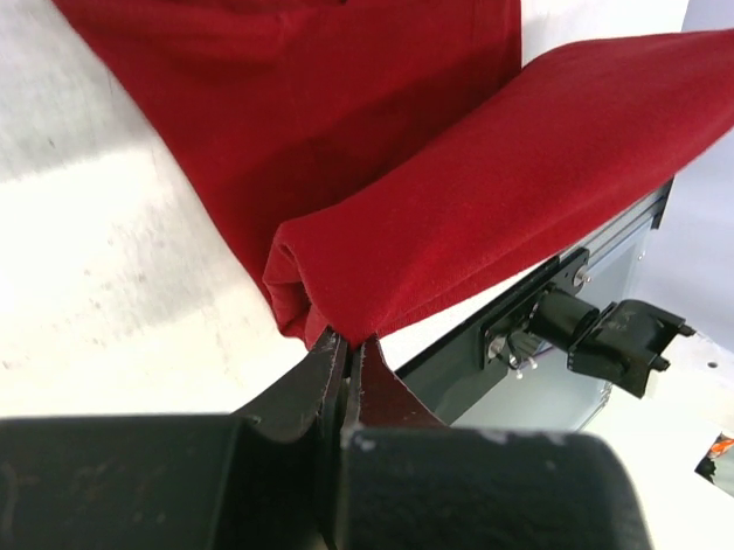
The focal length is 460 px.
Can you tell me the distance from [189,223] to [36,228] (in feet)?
0.216

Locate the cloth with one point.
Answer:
[463,172]

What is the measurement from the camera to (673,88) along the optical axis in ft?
0.659

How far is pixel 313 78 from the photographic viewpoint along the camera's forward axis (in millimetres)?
242

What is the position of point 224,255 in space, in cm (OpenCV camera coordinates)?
(-8.0, -1.1, 25.8)

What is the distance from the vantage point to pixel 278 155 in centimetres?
25.0

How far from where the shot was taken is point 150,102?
0.654ft

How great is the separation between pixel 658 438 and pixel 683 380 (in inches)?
86.20

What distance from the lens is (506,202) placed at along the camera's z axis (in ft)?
0.576

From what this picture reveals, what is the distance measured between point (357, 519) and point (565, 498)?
14 mm

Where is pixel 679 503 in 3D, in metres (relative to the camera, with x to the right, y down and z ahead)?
(1.399, 1.024, 2.017)

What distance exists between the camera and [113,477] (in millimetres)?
30

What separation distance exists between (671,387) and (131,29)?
0.478 m

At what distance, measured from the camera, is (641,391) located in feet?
1.430

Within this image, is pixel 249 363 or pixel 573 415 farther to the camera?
pixel 573 415

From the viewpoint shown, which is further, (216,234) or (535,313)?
(535,313)

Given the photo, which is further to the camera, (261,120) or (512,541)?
(261,120)

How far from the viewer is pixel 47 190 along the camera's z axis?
0.192 m
